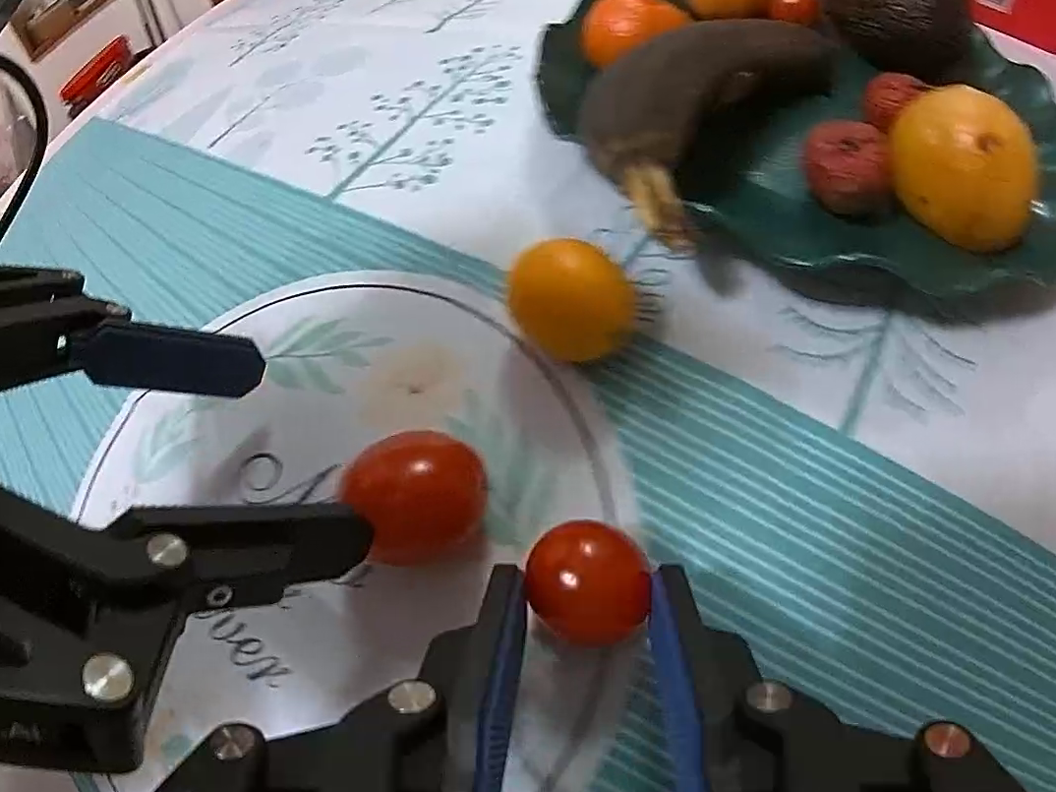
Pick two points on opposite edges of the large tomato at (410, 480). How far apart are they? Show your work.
Physical size ~ 3.1 cm
Edges: (389, 437), (449, 558)
Size in the image = sqrt((449 - 389)**2 + (558 - 437)**2) = 135 px
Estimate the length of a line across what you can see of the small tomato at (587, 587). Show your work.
Physical size ~ 2.7 cm
Edges: (587, 519), (587, 646)
Size in the image = 646 - 519 = 127 px
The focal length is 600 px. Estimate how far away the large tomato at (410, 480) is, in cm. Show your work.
Distance from the camera = focal length * physical size / size in the image = 600 * 3.1 / 135 = 13.8 cm
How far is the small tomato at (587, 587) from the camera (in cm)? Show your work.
Distance from the camera = focal length * physical size / size in the image = 600 * 2.7 / 127 = 12.8 cm
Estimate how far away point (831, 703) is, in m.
0.119
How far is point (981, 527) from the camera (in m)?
0.133
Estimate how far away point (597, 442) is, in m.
0.156
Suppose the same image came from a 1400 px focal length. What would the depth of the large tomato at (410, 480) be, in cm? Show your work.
Distance from the camera = focal length * physical size / size in the image = 1400 * 3.1 / 135 = 32.1 cm
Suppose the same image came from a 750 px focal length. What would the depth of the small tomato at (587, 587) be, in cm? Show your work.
Distance from the camera = focal length * physical size / size in the image = 750 * 2.7 / 127 = 15.9 cm
